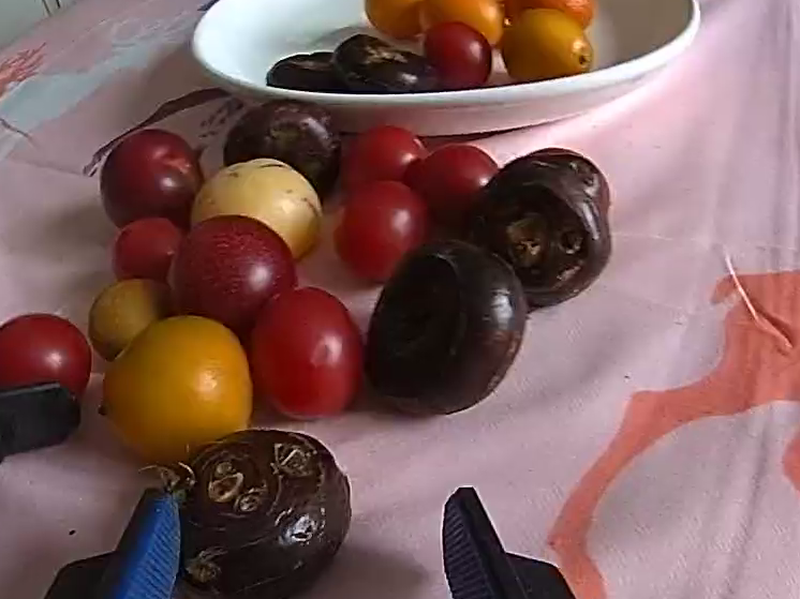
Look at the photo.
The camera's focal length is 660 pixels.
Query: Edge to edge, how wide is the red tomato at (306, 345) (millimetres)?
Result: 28
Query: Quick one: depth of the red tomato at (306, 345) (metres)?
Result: 0.157
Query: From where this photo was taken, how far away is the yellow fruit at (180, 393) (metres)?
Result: 0.149
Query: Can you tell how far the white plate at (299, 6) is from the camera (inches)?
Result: 14.5
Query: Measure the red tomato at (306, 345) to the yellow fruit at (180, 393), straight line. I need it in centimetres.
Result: 3.2
